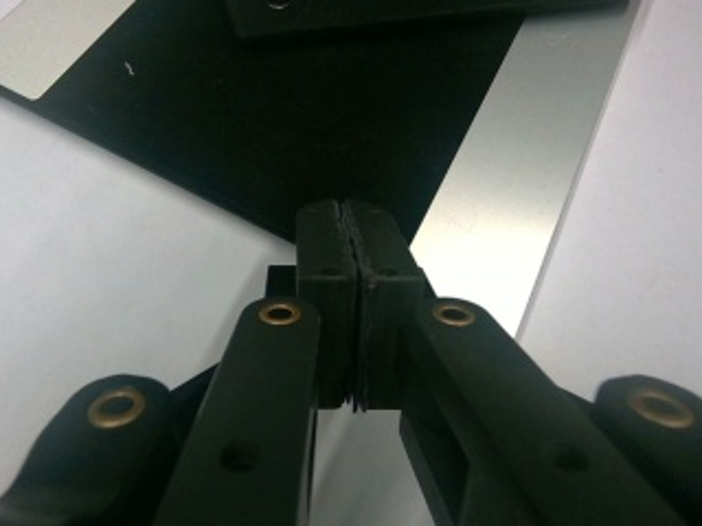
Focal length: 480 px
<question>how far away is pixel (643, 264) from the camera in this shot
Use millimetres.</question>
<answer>approximately 124 millimetres</answer>
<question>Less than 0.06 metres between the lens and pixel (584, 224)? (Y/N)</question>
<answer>N</answer>
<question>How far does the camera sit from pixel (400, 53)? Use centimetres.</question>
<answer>approximately 13.8 centimetres</answer>
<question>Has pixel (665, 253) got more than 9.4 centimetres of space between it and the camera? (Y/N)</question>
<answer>Y</answer>
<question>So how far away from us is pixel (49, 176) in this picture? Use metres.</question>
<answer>approximately 0.114 metres</answer>
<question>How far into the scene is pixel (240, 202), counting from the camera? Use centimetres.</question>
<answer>approximately 10.8 centimetres</answer>
